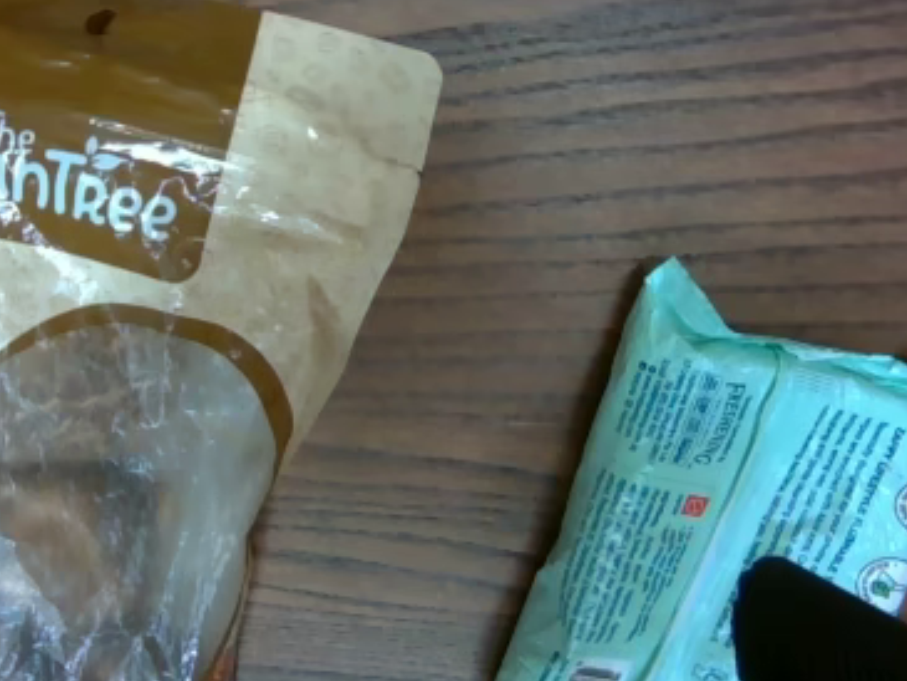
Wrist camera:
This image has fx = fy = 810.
1. From the jaws, how far left or right is the snack bag located at (100, 170)? Give it in cm.
left: 5.5 centimeters
2. fingertips to the green packet under 5 centimeters?
nope
3. Looking down the gripper's axis, how far ahead of the tips is the snack bag located at (100, 170)? Give it in cm.
about 9.9 centimeters
